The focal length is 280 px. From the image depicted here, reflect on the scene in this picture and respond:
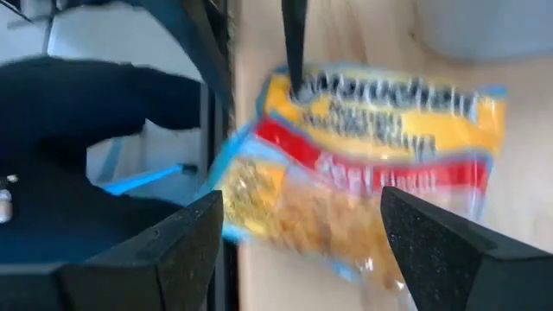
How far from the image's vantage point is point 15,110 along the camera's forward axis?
519 mm

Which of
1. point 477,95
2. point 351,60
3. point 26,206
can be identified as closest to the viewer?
point 477,95

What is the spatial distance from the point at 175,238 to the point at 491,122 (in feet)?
0.53

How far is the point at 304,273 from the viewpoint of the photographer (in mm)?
159

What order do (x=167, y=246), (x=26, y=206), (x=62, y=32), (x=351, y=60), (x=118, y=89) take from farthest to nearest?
1. (x=62, y=32)
2. (x=118, y=89)
3. (x=26, y=206)
4. (x=351, y=60)
5. (x=167, y=246)

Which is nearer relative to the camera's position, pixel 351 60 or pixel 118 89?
pixel 351 60

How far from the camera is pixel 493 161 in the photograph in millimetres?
142

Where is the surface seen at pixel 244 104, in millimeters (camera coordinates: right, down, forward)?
(-24, -38, 205)

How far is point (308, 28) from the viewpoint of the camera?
203 millimetres

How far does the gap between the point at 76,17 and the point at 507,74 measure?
6.477 feet

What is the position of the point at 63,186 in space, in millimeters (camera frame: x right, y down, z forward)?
(-399, 57, 520)

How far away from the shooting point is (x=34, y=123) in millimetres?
536

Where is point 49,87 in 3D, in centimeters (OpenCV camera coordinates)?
(-45.8, -13.7, 55.9)

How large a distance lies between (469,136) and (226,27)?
186mm

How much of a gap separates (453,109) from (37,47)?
6.654 feet

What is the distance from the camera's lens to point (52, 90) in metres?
0.56

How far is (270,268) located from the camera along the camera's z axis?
16.6 cm

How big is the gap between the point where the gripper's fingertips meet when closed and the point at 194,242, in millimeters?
47

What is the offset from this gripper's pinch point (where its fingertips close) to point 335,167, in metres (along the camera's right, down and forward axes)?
(0.022, -0.012, 0.046)

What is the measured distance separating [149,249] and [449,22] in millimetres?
200

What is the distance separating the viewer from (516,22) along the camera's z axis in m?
0.16

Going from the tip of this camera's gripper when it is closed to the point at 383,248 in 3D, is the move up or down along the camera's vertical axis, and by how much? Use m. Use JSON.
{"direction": "down", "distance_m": 0.029}

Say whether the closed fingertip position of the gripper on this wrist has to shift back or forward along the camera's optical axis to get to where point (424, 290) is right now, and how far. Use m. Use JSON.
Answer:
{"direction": "back", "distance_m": 0.028}

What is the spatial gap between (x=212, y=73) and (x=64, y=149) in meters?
0.61

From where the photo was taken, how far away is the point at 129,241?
0.219ft

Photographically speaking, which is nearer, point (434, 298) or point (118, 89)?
point (434, 298)
